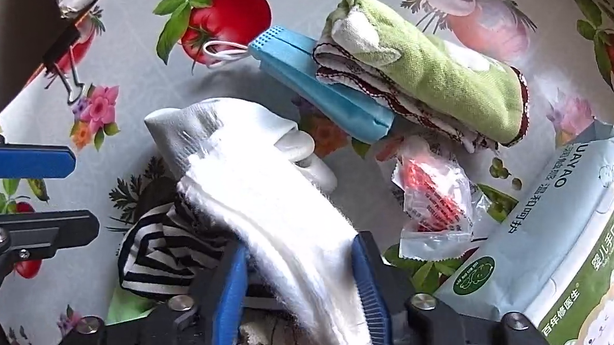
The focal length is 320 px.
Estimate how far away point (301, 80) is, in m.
0.16
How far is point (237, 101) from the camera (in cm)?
14.8
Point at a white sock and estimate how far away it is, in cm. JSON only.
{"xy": [297, 240], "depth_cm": 11.5}
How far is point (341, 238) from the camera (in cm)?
11.9
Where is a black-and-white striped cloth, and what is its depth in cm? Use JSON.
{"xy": [164, 250], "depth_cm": 14.8}
